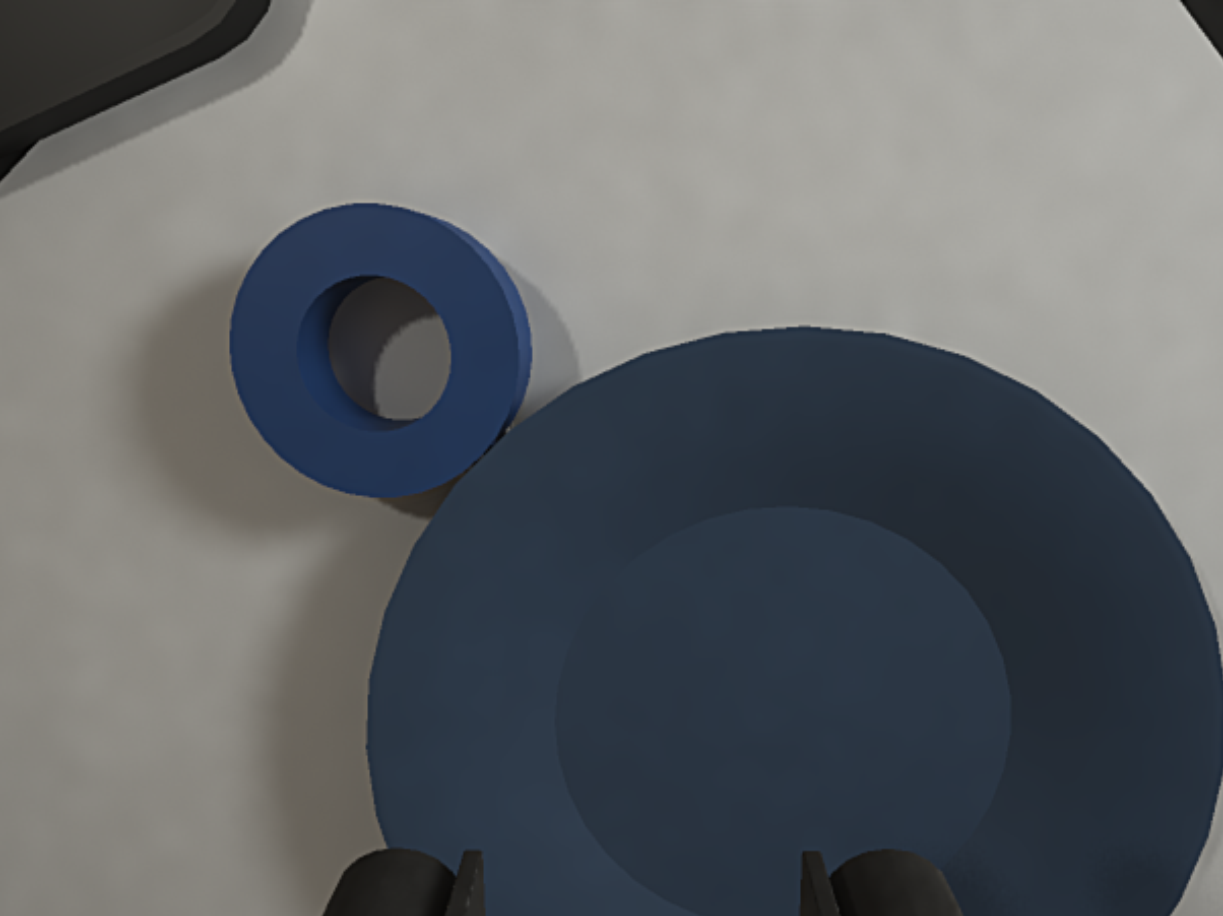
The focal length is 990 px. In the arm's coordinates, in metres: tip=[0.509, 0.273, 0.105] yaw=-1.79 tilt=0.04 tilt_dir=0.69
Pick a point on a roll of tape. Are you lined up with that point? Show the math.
Roll of tape: pixel (307, 382)
Going straight down, the gripper lands at: (659, 561)
Gap right in the image ≈ -0.073 m
Gap up in the image ≈ 0.041 m
Image right, in the arm's axes = (cos(yaw), sin(yaw)) = (cos(-1.79), sin(-1.79)) = (-0.217, -0.976)
Image up, in the arm's axes = (-sin(yaw), cos(yaw)) = (0.976, -0.217)
Move = gap right · image right + gap up · image up = -0.073 · (-0.217, -0.976) + 0.041 · (0.976, -0.217) = (0.056, 0.062) m
Goal = tip + move = (0.509, 0.273) + (0.056, 0.062) = (0.565, 0.335) m
Distance to move = √(0.056² + 0.062²) = 0.084 m
Lined up (within 0.02 m)? 0.084 ≥ 0.02, so no
